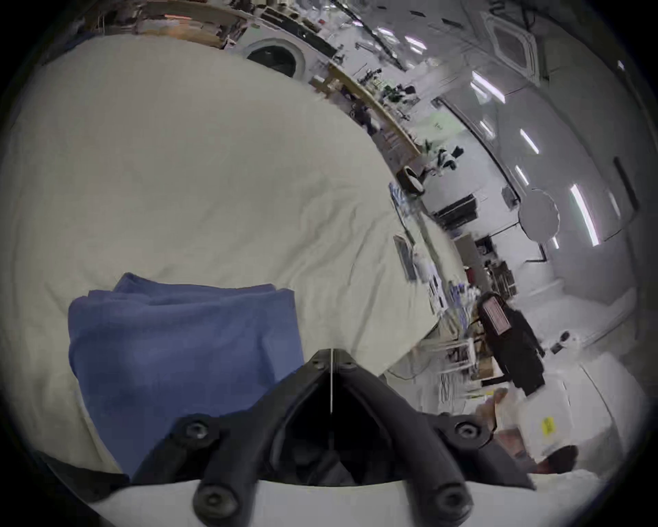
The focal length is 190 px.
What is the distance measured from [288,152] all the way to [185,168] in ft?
0.742

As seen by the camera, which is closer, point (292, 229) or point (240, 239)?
point (240, 239)

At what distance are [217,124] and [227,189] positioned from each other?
16.1 centimetres

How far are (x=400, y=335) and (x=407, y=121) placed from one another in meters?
4.838

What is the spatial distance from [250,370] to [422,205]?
16.253ft

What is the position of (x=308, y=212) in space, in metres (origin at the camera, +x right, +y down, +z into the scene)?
(-0.035, -0.088, 0.325)

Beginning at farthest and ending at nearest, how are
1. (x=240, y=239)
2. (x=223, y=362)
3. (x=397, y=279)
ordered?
(x=397, y=279), (x=240, y=239), (x=223, y=362)

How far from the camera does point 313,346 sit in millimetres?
231

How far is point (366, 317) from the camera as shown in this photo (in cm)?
32.7

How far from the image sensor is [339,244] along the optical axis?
351mm

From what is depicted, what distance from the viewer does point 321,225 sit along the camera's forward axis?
33.8 cm

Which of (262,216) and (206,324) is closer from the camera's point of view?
(206,324)

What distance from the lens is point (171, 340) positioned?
12.3 cm

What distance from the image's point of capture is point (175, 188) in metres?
0.171

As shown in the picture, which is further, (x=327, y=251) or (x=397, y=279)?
(x=397, y=279)

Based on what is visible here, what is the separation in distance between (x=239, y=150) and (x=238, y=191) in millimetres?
94

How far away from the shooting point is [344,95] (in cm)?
459.5

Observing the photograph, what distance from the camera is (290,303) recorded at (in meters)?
0.230

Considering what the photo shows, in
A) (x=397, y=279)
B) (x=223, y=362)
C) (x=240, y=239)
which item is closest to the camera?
(x=223, y=362)

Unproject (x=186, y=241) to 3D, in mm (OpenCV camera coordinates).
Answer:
(-147, -23, 167)

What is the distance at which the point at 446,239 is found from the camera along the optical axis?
2236 millimetres

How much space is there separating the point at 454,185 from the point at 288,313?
4892mm

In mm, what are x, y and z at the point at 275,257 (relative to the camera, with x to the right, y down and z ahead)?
(-68, -9, 242)
